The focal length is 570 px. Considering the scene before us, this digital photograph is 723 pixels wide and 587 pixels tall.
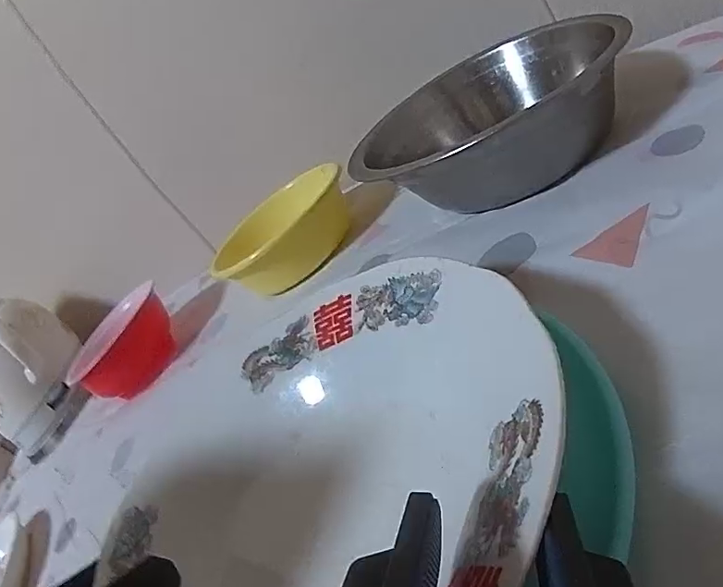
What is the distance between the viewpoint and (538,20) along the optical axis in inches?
15.91

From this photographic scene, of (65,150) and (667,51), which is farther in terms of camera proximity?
(65,150)

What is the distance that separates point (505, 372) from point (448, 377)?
34 mm

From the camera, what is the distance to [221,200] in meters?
0.553

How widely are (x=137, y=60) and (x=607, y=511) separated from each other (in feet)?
1.732

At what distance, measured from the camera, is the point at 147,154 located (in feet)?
1.754

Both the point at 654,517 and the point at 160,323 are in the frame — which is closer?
the point at 654,517

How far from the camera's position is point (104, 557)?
0.202 metres

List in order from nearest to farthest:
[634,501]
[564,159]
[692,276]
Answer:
[634,501] → [692,276] → [564,159]

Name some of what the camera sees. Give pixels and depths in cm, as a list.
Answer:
- teal plate (591,416): 14.1 cm

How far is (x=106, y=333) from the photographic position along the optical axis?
508mm

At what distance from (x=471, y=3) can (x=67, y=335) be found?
1.759ft

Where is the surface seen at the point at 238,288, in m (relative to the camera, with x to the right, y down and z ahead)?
(-0.104, -0.005, 0.475)

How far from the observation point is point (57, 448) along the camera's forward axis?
0.531 meters

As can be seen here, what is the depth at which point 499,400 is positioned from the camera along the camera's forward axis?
14.3 centimetres

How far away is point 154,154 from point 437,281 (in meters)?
0.433

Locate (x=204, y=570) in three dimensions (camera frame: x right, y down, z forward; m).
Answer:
(-0.064, 0.101, 0.192)

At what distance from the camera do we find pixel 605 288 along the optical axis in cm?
19.3
